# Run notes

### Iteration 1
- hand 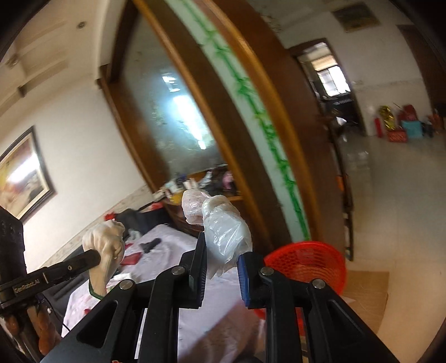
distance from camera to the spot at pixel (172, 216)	161.0 cm
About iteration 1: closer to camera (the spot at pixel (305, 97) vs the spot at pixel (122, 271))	the spot at pixel (305, 97)
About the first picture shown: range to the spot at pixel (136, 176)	200.2 cm

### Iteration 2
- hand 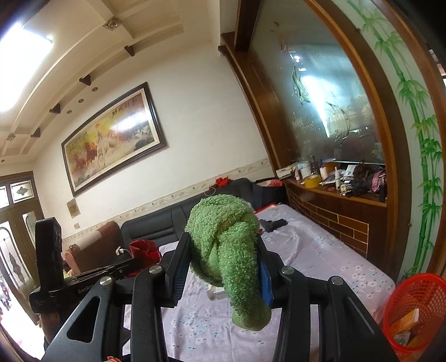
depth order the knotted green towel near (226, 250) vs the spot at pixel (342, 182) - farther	the spot at pixel (342, 182)
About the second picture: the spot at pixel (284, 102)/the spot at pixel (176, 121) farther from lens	the spot at pixel (176, 121)

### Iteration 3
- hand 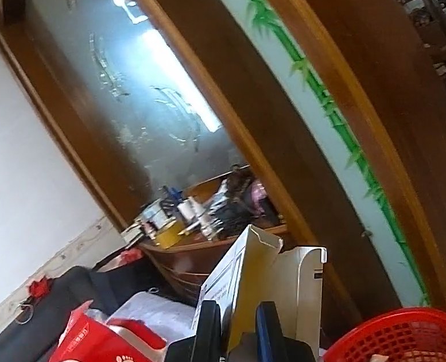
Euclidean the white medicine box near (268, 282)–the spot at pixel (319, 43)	36.2 cm
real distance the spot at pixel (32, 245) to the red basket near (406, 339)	213.0 cm
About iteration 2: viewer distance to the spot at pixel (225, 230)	11.4 cm
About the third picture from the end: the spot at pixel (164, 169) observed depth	156.0 cm
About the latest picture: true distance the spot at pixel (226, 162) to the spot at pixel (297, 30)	60.6 cm
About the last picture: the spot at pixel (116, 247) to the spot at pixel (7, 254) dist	71.8 cm
